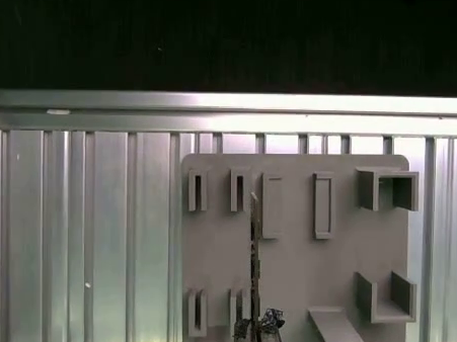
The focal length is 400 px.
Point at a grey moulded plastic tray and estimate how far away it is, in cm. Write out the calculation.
Pixel: (333, 210)
Endpoints: (182, 264), (405, 264)
Span in the image = 405 − 182 = 223 px
Actual span ≈ 20.4 cm
Depth = focal length × actual span / span in the image = 400 × 20.4 / 223 = 36.6 cm
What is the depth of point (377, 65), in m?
1.128
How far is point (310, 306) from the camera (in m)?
0.367
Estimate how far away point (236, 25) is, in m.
1.116
